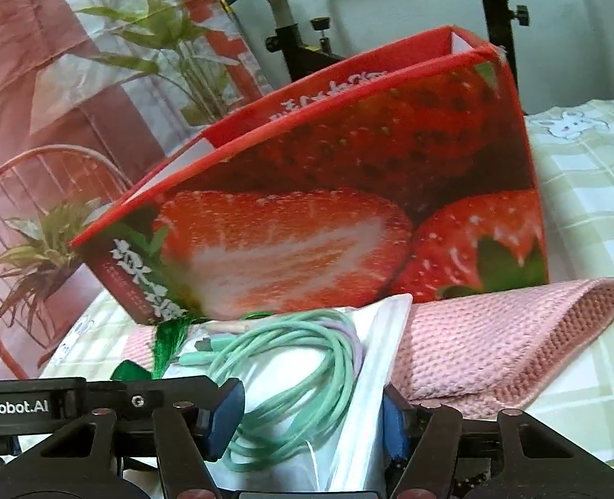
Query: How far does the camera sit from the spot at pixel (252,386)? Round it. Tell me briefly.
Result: Looks like 6 in.
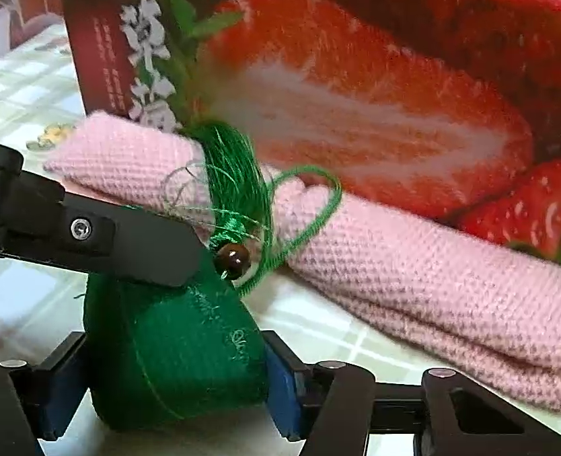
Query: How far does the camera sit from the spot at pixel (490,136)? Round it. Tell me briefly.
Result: Looks like 7 in.
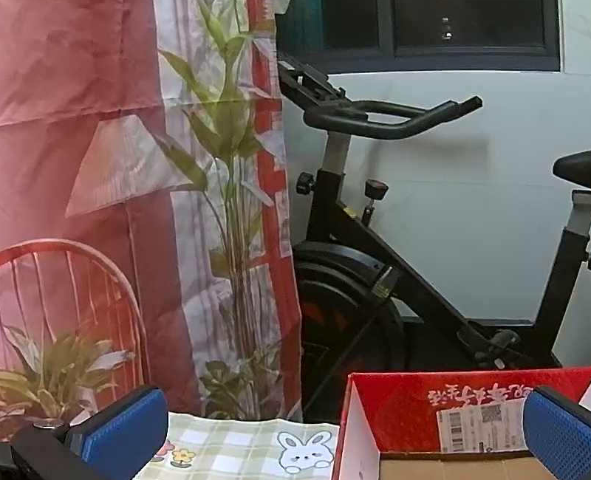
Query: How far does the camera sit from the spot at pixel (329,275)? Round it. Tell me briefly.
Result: Looks like 53 in.
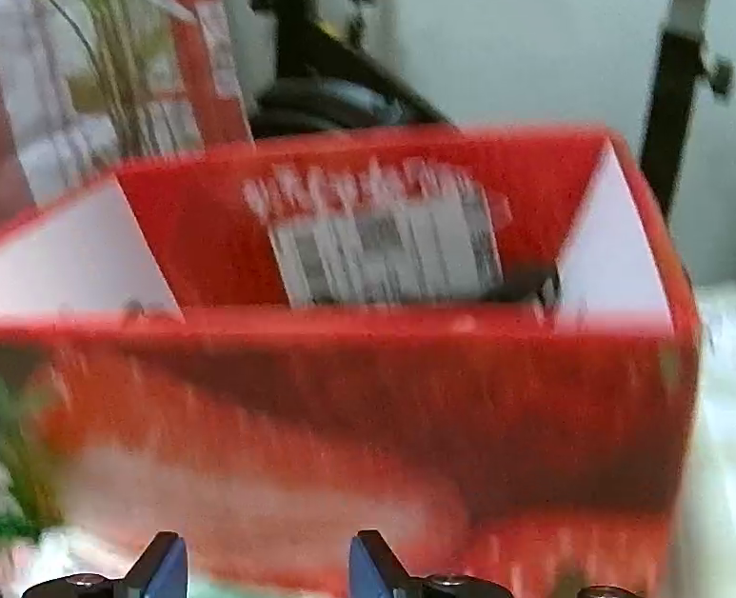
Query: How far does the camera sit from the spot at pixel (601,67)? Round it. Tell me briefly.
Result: Looks like 45 in.
